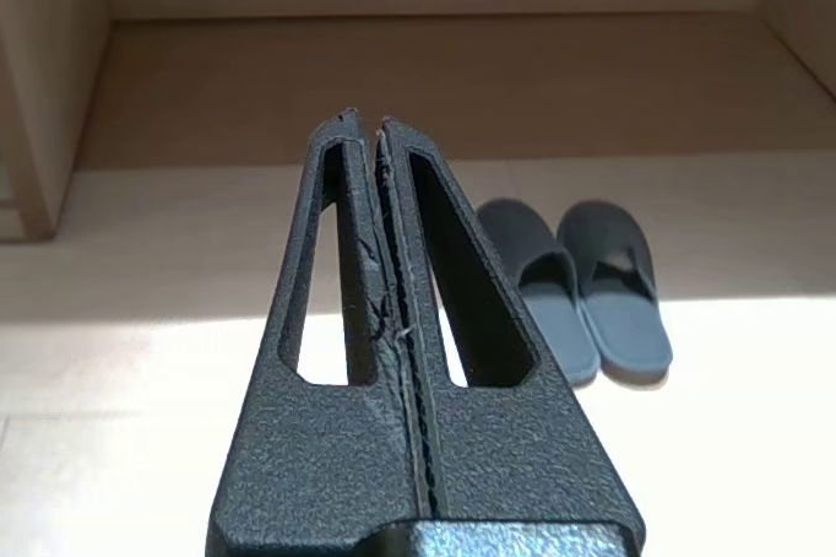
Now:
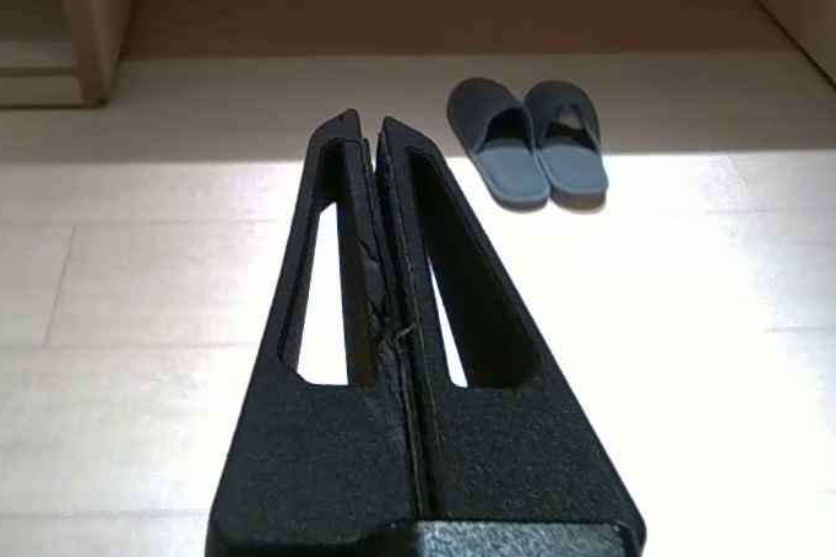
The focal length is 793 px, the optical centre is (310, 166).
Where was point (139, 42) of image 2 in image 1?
[96, 147]
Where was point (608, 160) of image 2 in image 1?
[668, 313]
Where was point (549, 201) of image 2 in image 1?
[600, 375]
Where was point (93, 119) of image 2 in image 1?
[39, 257]
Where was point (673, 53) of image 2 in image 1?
[731, 155]
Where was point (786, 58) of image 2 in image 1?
out of view
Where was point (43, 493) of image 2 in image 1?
out of view
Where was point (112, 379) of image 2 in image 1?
out of view
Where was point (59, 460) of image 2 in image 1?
out of view
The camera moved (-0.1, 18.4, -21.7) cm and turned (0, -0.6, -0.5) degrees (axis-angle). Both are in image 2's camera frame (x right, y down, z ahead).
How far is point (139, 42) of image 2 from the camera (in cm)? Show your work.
Match in image 1: (96, 147)
Lens distortion: small
Corrected for the turn = (96, 147) rotated by (0, 0.6, 0.5) degrees = (105, 145)
Shift in y = 145 - 42 = 103 px
Pixels from centre = 145 - 166 = -21 px
Depth = (focal length * move down - pixels from centre * move ahead) / shift = (793 * 18.4 - (-21) * (-21.7)) / 103 = (14591.2 - 455.7) / 103 = 14135.5 / 103 = 137.2 cm
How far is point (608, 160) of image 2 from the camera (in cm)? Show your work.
Match in image 1: (668, 313)
Lens distortion: small
Corrected for the turn = (668, 313) rotated by (0, 0.6, 0.5) degrees = (677, 317)
Shift in y = 317 - 160 = 157 px
Pixels from centre = 317 - 166 = 151 px
Depth = (focal length * move down - pixels from centre * move ahead) / shift = (793 * 18.4 - 151 * (-21.7)) / 157 = (14591.2 - (-3276.7)) / 157 = 17867.9 / 157 = 113.8 cm
